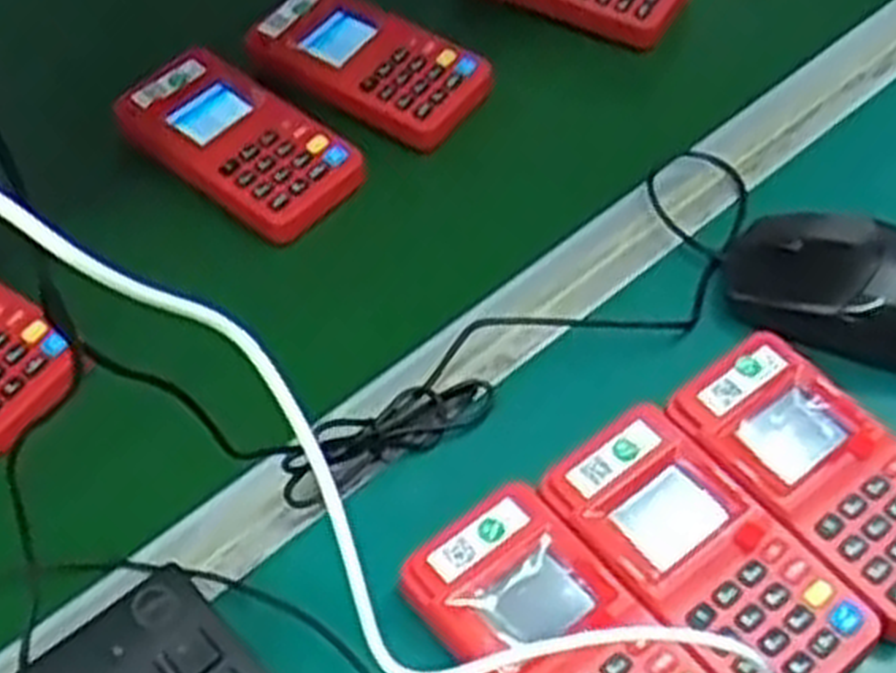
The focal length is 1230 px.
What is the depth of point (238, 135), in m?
0.600
